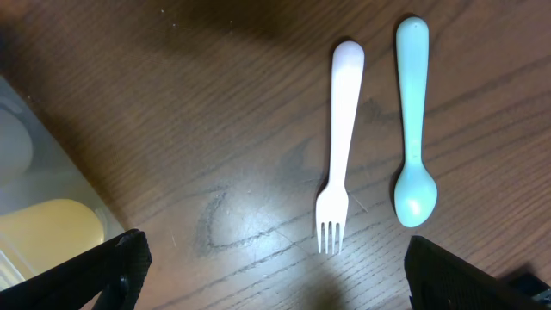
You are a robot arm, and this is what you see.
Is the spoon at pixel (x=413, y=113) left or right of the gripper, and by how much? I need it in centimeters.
10.2 cm to the right.
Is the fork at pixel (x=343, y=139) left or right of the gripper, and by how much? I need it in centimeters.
5.1 cm to the right.
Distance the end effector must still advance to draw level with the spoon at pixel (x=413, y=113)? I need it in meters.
0.126 m or so.
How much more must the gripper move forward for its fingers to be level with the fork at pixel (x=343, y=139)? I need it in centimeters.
Approx. 11.9 cm.
